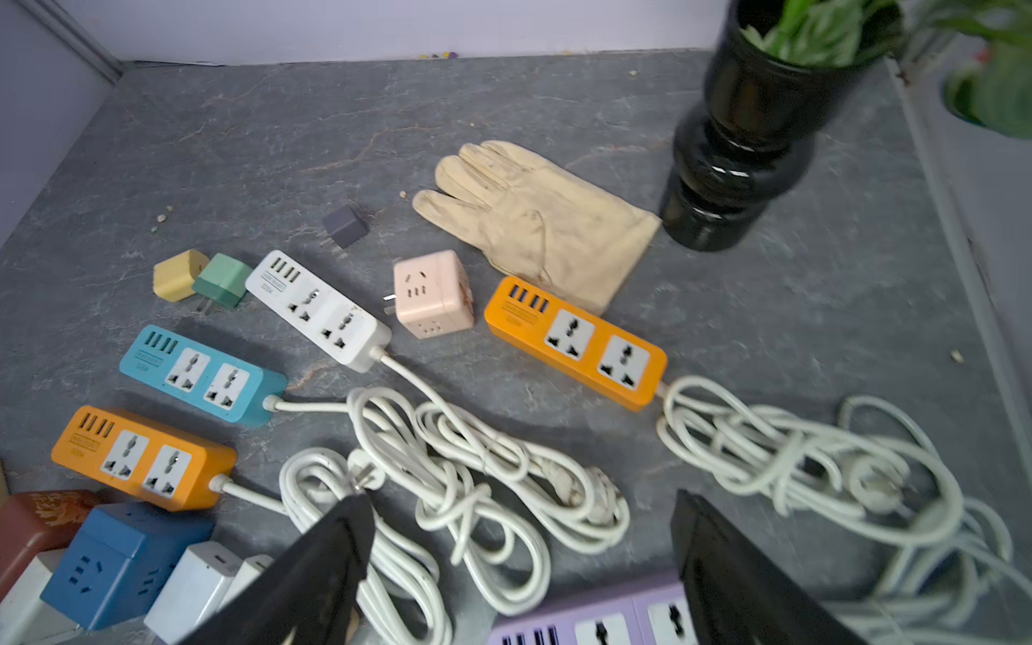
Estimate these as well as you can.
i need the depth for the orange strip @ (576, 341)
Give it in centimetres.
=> It's roughly 31.1 centimetres from the lens.
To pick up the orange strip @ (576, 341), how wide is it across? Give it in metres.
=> Probably around 0.052 metres.
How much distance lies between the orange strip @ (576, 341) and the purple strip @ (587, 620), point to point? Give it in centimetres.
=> Somewhere around 18.6 centimetres.
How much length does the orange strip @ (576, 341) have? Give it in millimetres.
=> Looks like 157 millimetres.
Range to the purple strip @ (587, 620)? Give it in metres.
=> About 0.249 metres.
